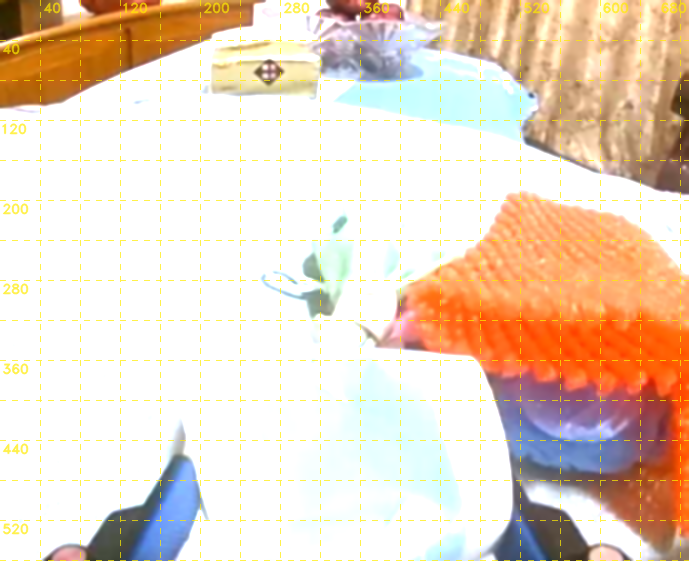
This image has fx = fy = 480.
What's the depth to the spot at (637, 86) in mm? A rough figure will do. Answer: around 1664 millimetres
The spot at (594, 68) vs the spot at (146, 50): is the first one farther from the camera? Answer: yep
